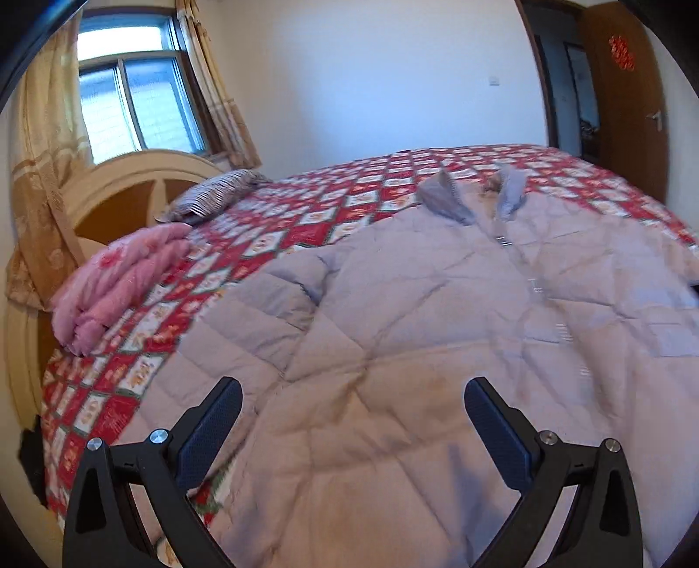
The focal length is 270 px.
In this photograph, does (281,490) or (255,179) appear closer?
(281,490)

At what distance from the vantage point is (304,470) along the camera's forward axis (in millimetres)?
132

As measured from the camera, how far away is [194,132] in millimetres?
1399

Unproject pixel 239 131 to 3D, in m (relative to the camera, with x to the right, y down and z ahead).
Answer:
(-0.811, -1.225, 1.541)

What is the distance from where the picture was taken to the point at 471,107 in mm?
1539

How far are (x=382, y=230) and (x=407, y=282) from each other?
175 mm

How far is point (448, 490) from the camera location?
0.336ft

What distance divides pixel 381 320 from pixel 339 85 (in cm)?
218.1

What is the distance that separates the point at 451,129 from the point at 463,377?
7.197ft

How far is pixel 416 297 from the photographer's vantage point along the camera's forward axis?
21.9 cm

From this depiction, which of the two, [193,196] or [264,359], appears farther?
[193,196]

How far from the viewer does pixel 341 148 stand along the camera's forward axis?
1930 millimetres

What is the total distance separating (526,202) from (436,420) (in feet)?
1.32

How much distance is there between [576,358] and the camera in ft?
0.47

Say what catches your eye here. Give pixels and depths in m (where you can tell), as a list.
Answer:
- curved headboard (127, 192)
- red patterned cover (306, 206): 0.721 m
- folded pink quilt (114, 283)
- pale lilac quilted jacket (415, 332): 0.188 m
- striped pillow (210, 197): 1.055 m

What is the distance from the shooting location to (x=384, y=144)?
73.59 inches

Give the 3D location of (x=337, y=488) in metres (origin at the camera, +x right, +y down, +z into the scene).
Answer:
(-0.008, 0.100, 0.119)

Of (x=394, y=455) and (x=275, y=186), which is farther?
(x=275, y=186)
